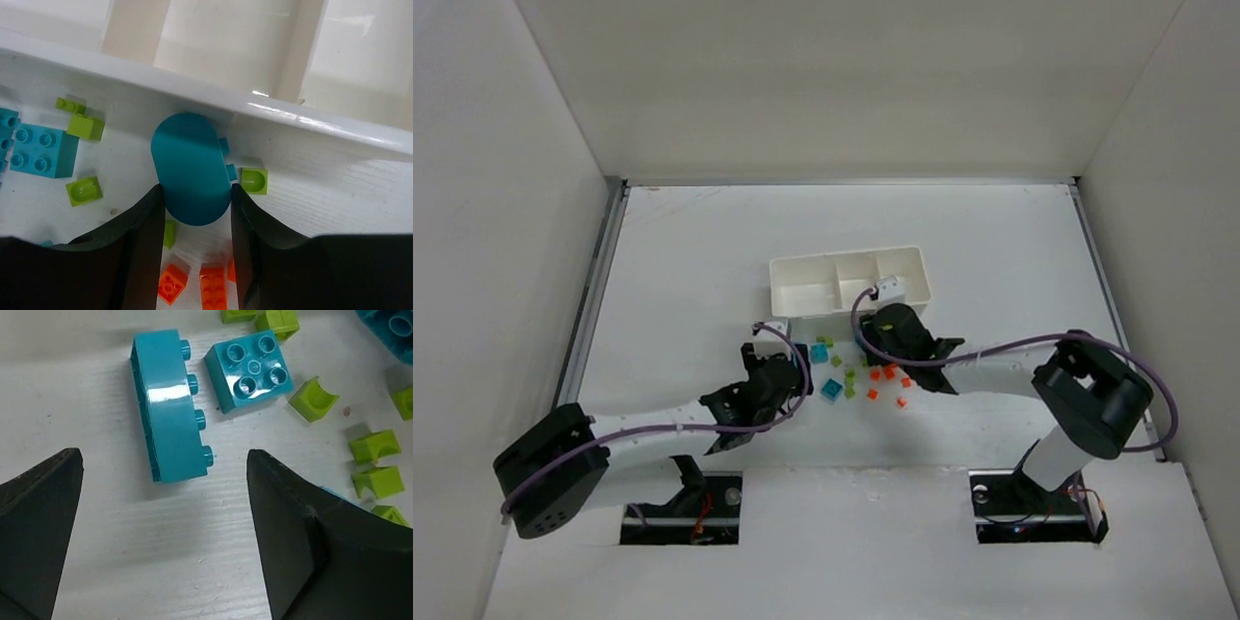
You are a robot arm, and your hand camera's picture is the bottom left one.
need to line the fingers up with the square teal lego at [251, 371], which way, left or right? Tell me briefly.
Pretty sure it's right.

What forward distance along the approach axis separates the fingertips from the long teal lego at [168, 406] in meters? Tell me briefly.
0.026 m.

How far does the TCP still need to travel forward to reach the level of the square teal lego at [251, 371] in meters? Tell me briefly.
Approximately 0.053 m.

